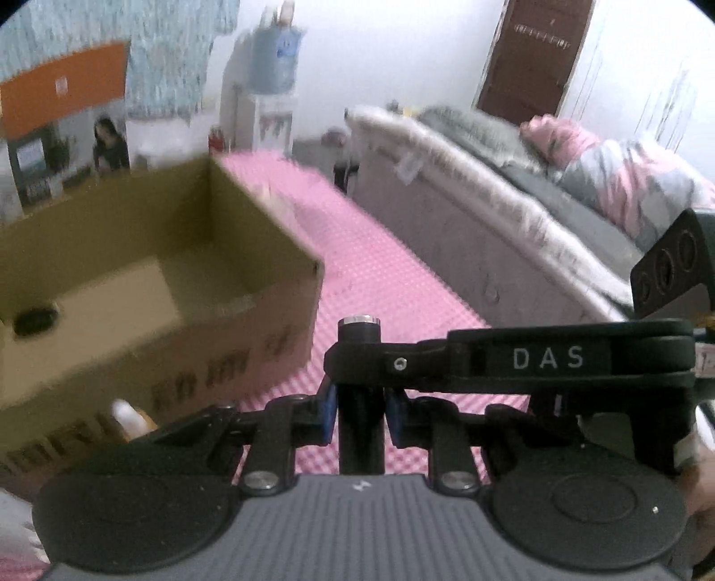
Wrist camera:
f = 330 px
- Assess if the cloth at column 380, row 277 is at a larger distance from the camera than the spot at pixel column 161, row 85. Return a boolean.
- False
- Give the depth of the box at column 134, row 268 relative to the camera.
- 1.0ft.
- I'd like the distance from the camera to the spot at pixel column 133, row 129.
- 4.0ft.
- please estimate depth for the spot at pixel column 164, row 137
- 4.5ft.
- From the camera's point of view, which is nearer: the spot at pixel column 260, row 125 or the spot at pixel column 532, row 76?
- The spot at pixel column 260, row 125.
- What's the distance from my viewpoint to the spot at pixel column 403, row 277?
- 1.2ft.
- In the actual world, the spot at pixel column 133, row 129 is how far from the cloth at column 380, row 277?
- 5.6ft.
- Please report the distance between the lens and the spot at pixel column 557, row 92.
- 6.4ft.
